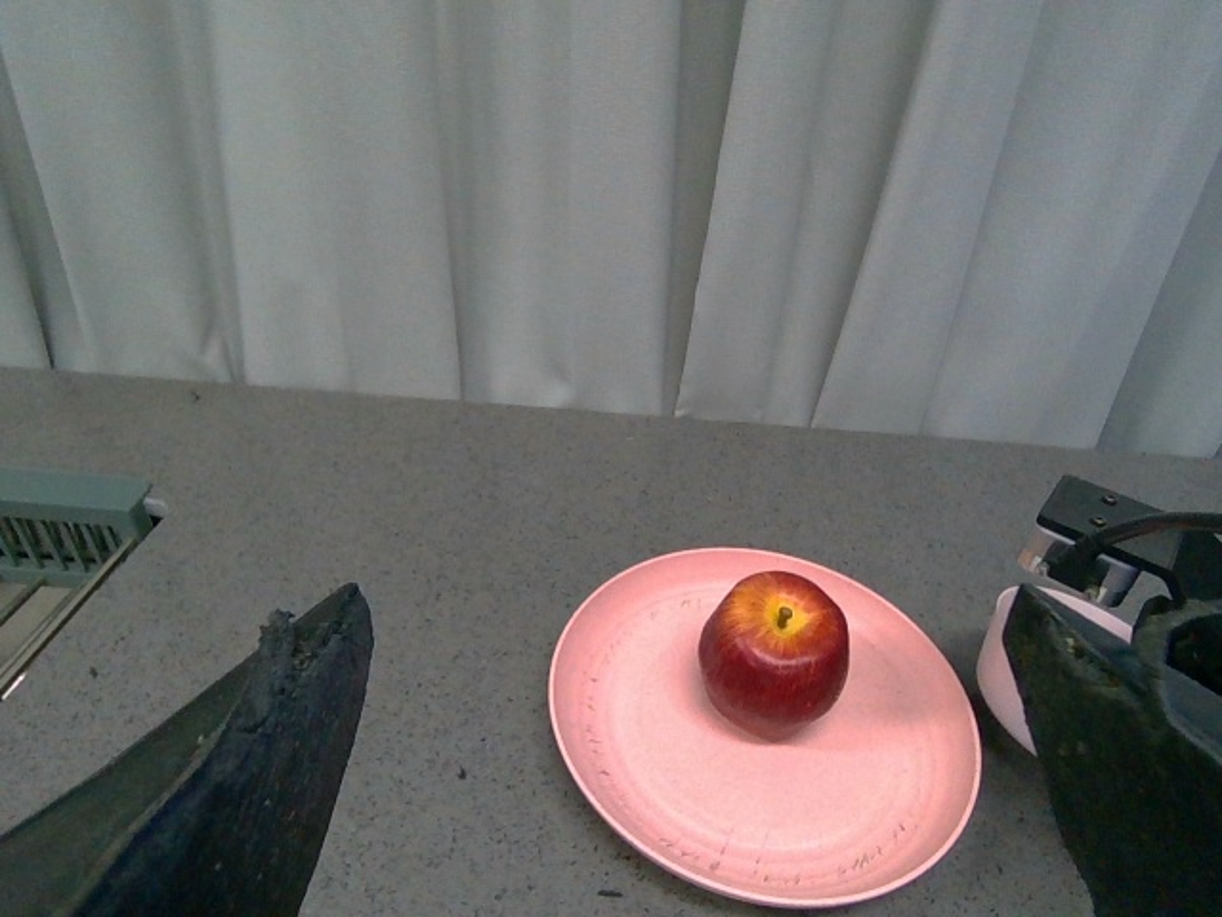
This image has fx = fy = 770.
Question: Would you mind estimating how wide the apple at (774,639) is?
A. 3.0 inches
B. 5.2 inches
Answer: A. 3.0 inches

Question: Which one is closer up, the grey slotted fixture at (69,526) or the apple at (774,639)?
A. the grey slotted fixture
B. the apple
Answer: B. the apple

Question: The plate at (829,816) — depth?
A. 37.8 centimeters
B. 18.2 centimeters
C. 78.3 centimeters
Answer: A. 37.8 centimeters

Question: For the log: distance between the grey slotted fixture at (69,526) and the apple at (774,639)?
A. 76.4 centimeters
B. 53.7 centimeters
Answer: B. 53.7 centimeters

